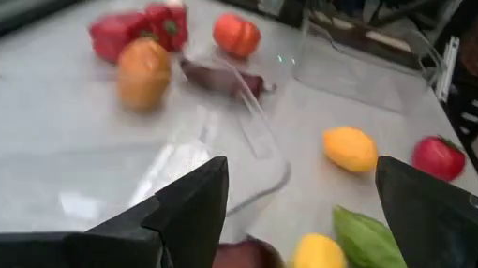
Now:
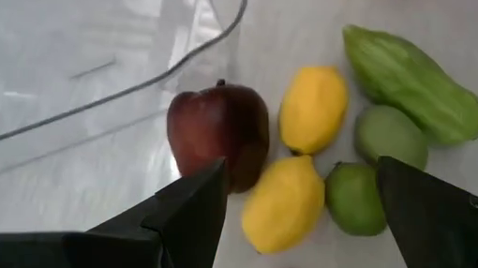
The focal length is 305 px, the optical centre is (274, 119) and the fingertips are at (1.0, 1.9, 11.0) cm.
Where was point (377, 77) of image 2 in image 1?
[364, 246]
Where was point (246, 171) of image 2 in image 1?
out of view
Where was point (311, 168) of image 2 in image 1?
out of view
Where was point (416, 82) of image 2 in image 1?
[394, 251]
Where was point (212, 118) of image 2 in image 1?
[247, 262]
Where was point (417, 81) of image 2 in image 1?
[394, 250]
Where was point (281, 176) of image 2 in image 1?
out of view
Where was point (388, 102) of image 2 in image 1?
out of view
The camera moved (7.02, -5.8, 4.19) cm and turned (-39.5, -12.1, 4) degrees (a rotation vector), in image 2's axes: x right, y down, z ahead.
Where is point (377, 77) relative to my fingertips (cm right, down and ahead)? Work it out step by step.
Same point in image 1: (364, 246)
Lens distortion: small
Without the rotation = (364, 246) rotated by (39.5, 12.1, -4) degrees = (439, 17)
Parallax in x = 439 − 377 = 62 px
Pixels from centre = 439 − 274 = 165 px
Depth = (focal length × move right − pixels from centre × move ahead) ÷ parallax = (305 × 7.02 − 165 × 4.19) ÷ 62 = (2141.1 − 691.35) ÷ 62 = 1449.75 ÷ 62 = 23.4 cm
Right of the camera = (x − centre x) × depth ÷ focal length = (377 − 274) × 23.4 ÷ 305 = 7.9 cm
Down from the camera = (y − centre y) × depth ÷ focal length = (77 − 119) × 23.4 ÷ 305 = -3.2 cm
Offset = (right, down, depth) − fingertips = (7.9, -3.2, 23.4) − (1.0, 1.9, 11.0) = (6.9, -5.1, 12.4) cm
If I closed now, would that point be between the fingertips? no
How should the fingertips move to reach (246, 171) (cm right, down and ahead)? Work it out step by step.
Same point in image 1: out of view, so can't triangulate
Depth ≈ 20.2 cm
Right of the camera = (x − centre x) × depth ÷ focal length = (246 − 274) × 20.2 ÷ 305 = -1.9 cm
Down from the camera = (y − centre y) × depth ÷ focal length = (171 − 119) × 20.2 ÷ 305 = 3.4 cm
Offset = (right, down, depth) − fingertips = (-1.9, 3.4, 20.2) − (1.0, 1.9, 11.0) = (-2.9, 1.5, 9.2) cm
If I closed now, would that point be between the fingertips? no
